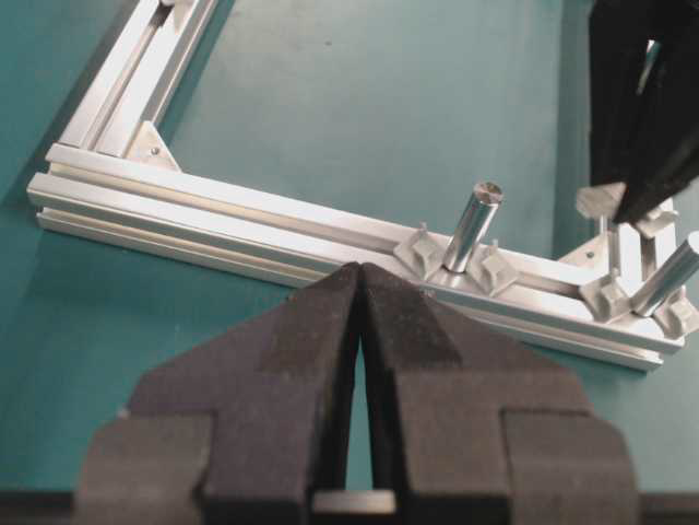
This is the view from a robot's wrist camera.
(1) I wonder if point (18, 133) is further away from the camera than point (472, 67). Return a boolean.
Solution: false
(2) Say the depth of point (236, 436). Use centimetres. Tell me briefly.
Solution: The image puts point (236, 436) at a depth of 6.8 centimetres.
(3) So how far is point (587, 74) from point (18, 133) (centimetres)? Answer in a sentence.
Solution: The real-world distance between point (587, 74) and point (18, 133) is approximately 34.1 centimetres.
(4) Please determine whether point (487, 240) is closer to the camera than point (587, 74). Return a boolean.
Solution: true
(5) what depth is point (150, 234) at
Use centimetres. Tell me briefly.
Solution: The range from the camera to point (150, 234) is 32.5 centimetres.
